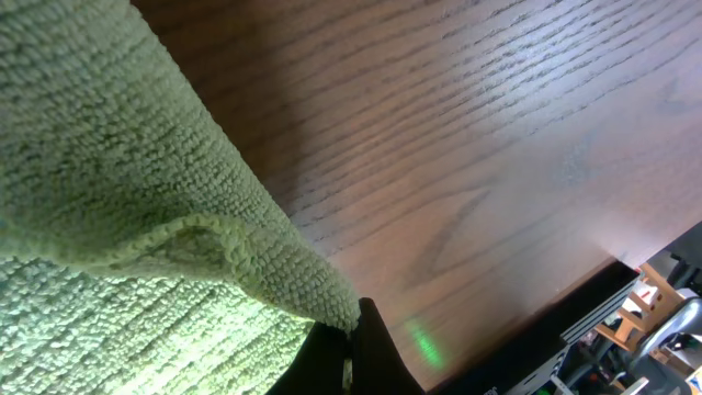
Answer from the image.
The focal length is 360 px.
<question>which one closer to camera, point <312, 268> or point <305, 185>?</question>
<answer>point <312, 268></answer>
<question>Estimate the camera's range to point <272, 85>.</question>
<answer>0.093 m</answer>
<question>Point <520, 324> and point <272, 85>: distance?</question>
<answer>0.295 m</answer>
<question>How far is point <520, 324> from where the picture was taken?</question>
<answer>0.296 m</answer>
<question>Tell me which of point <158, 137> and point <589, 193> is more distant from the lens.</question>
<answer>point <589, 193></answer>
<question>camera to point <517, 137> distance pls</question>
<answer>0.157 m</answer>
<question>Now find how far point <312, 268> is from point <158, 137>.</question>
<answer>0.044 m</answer>
